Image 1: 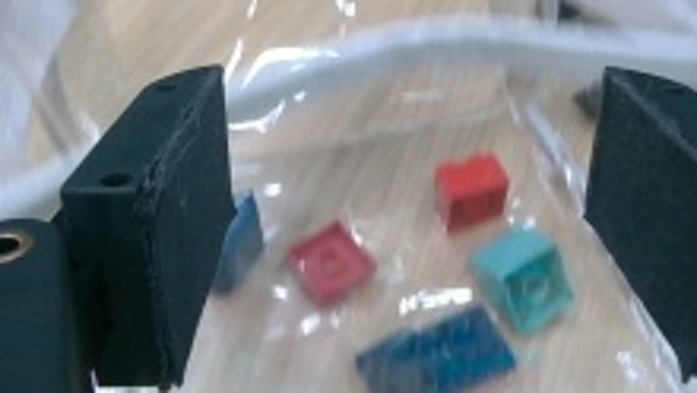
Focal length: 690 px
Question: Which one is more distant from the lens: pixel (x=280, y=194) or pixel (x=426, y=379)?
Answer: Pixel (x=280, y=194) sits farther back.

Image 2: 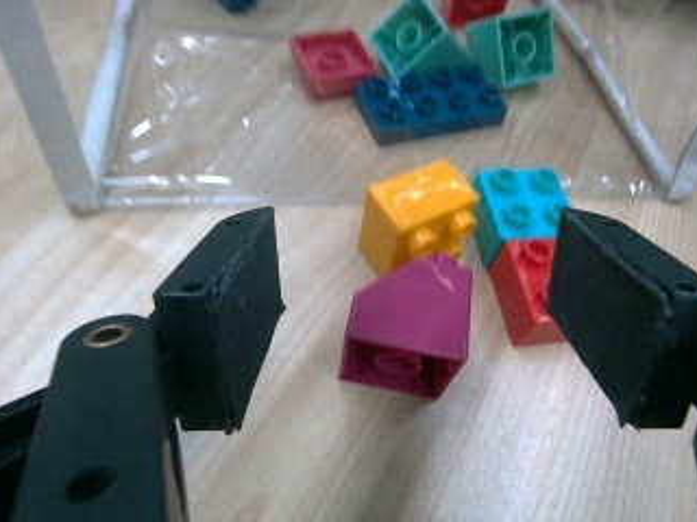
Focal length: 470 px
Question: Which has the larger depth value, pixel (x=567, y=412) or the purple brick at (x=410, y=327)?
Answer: It's pixel (x=567, y=412).

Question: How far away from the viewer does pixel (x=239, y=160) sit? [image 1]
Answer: 38.1 centimetres.

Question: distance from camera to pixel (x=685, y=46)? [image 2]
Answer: About 28.0 centimetres from the camera.

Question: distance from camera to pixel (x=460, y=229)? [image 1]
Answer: Around 35.1 centimetres.

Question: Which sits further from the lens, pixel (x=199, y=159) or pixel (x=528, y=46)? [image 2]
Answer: Pixel (x=528, y=46) sits farther back.

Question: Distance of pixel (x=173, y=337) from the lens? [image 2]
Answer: Depth: 7.8 centimetres.

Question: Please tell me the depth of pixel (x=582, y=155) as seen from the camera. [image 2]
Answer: It's about 21.2 centimetres away.

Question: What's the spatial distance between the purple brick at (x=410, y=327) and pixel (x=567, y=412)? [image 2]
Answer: 6.4 centimetres

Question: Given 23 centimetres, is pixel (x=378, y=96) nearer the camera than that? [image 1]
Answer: No.

